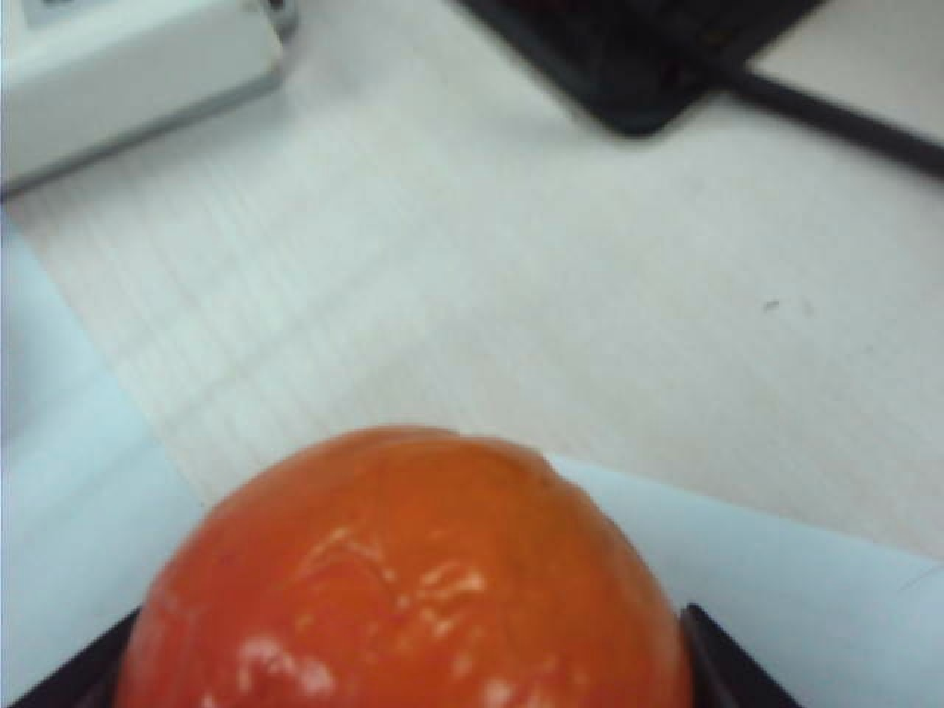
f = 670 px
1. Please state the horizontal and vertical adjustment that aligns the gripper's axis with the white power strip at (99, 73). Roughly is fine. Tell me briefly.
Jog 84 mm to the left and 55 mm up.
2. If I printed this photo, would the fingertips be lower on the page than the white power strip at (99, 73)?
Yes.
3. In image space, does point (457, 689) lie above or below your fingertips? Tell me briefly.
In the picture, point (457, 689) is below the fingertips.
